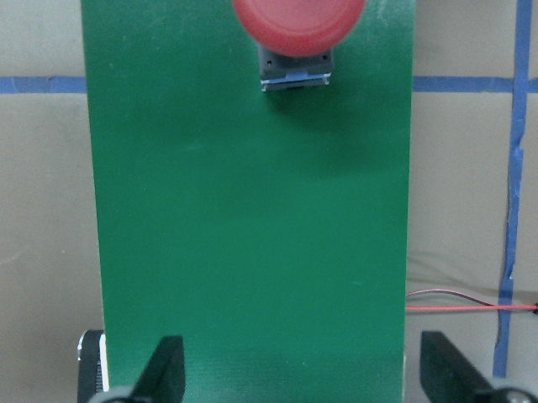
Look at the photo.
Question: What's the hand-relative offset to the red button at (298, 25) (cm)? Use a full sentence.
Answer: The hand-frame displacement from the fingertips to the red button at (298, 25) is 0.3 cm left, 11.3 cm up and 3.4 cm back.

